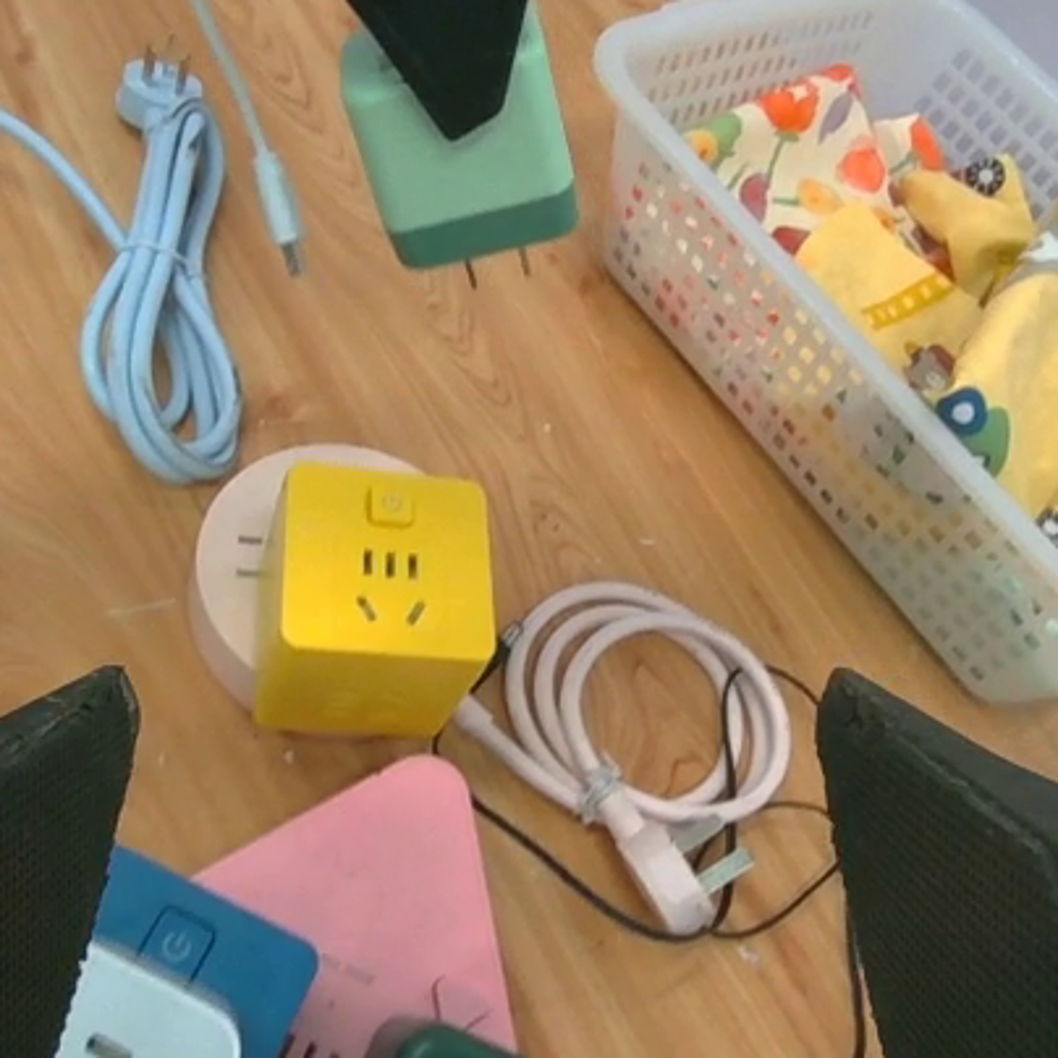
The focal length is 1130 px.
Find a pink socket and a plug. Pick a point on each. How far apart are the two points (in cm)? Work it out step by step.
Pink socket: at (375, 883), depth ≈ 31.1 cm
Plug: at (459, 168), depth ≈ 21.9 cm
Difference in the image plane ≈ 16.9 cm
Depth difference = 31.1 - 21.9 = 9.2 cm
Straight-line distance = √(difference in the image plane² + depth difference²) = √(16.9² + 9.2²) = 19.2 cm
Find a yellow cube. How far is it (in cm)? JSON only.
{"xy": [375, 598], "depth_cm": 30.6}
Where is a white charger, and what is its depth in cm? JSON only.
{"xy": [153, 1027], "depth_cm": 19.6}
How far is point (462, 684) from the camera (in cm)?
32.1
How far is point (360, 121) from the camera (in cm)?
21.5
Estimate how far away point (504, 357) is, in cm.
49.1
